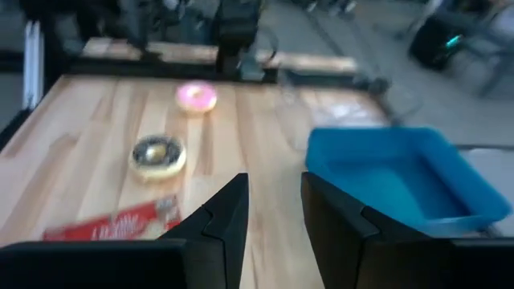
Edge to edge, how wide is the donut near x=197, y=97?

7.9 cm

